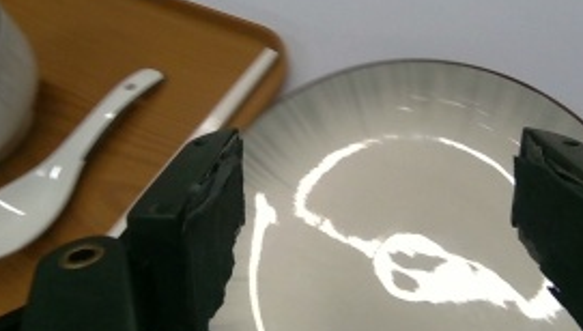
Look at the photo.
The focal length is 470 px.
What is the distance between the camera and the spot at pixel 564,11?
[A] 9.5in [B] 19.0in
[A]
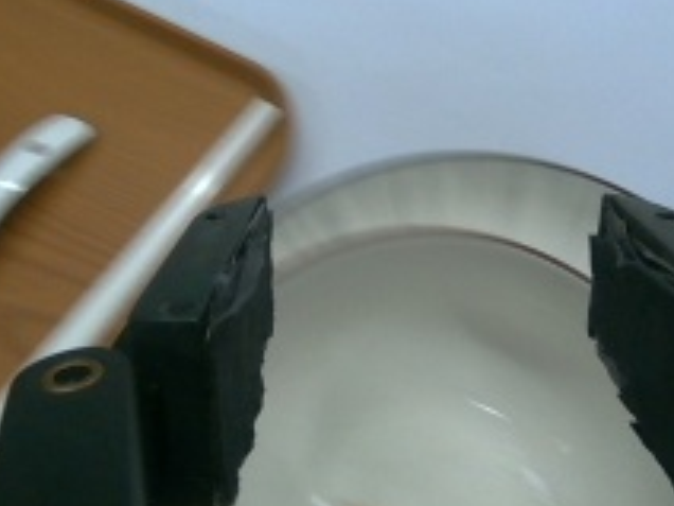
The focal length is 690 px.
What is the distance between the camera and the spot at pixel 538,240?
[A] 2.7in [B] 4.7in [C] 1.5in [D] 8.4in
[D]
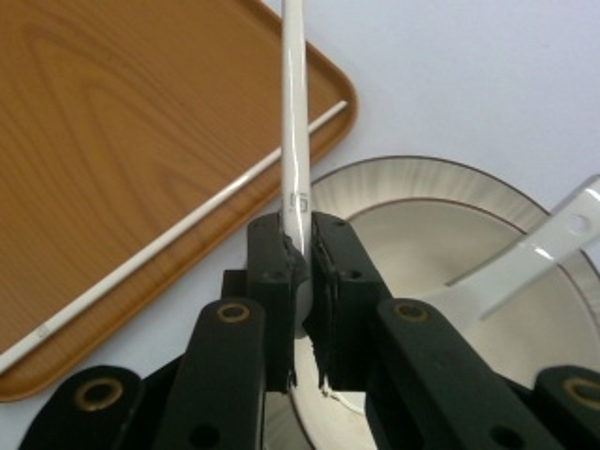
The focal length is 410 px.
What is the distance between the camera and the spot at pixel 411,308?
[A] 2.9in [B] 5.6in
[A]
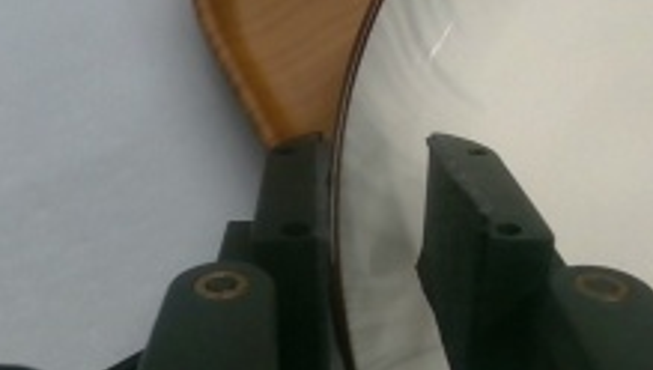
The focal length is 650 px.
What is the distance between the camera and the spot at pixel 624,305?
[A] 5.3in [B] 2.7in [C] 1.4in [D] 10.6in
[B]
